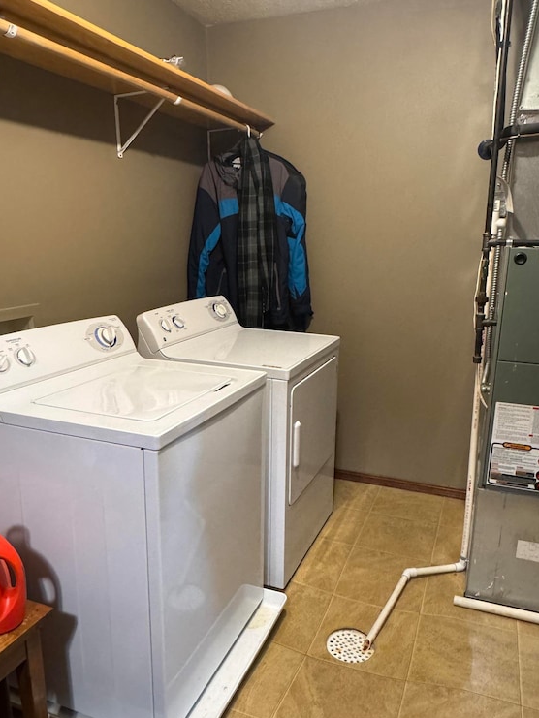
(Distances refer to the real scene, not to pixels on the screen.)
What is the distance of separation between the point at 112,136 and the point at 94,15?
417 millimetres

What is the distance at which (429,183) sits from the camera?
8.23ft

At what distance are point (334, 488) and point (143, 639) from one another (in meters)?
1.71

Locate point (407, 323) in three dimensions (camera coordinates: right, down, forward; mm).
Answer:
(707, -183, 2682)

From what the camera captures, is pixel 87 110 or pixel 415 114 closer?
pixel 87 110

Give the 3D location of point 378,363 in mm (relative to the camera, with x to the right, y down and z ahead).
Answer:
(579, 26, 2783)

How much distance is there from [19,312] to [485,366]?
1.65 metres

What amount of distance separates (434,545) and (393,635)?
0.62 metres

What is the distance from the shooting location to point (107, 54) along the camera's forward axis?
182cm

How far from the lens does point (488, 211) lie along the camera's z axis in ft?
6.12

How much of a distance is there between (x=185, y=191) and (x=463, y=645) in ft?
7.60

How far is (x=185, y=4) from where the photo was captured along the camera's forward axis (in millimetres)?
2495

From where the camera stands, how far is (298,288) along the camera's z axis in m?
2.70

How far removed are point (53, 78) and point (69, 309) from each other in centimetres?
81

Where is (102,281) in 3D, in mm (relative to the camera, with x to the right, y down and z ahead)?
(-687, -319, 2202)

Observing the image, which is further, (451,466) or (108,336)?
(451,466)

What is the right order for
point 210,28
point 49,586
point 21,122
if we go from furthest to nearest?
point 210,28 > point 21,122 > point 49,586

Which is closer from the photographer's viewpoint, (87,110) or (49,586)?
(49,586)

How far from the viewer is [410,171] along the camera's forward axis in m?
2.53

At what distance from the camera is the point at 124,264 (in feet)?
7.62

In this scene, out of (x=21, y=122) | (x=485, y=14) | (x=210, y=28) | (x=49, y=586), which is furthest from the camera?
(x=210, y=28)

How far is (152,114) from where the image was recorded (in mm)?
2185

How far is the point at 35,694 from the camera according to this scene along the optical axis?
1280mm
